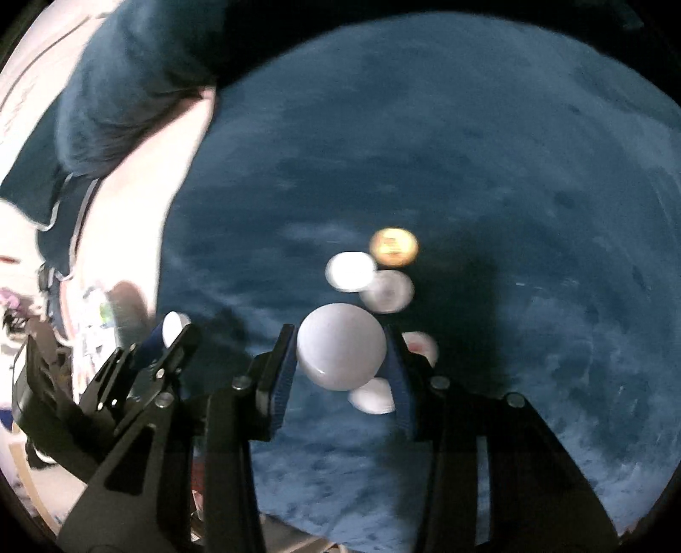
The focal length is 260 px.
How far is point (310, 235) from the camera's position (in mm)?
232

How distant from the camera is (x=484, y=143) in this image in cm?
18.9

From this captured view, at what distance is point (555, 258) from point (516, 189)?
0.067 m

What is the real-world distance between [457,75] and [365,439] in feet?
1.222

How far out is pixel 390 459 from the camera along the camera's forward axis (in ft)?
0.589

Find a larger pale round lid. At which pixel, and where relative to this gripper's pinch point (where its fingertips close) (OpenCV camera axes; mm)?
(342, 346), offset (1, -6, -25)

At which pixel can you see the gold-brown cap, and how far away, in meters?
(393, 246), 0.192 meters

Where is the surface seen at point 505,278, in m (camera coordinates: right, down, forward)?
(0.130, 0.005, 0.171)

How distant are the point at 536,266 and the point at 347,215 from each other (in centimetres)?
16.6

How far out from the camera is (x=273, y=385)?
78mm

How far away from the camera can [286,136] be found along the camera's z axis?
0.875 ft

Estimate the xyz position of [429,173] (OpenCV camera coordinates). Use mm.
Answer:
(80, -85, 204)

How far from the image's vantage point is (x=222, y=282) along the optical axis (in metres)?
0.262

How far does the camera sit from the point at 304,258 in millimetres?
230

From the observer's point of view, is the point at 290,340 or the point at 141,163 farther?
the point at 141,163

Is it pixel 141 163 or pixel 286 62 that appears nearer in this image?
pixel 286 62

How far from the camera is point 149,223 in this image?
0.334 metres

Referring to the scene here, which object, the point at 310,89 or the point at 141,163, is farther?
the point at 141,163

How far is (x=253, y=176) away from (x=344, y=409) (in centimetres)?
25.5
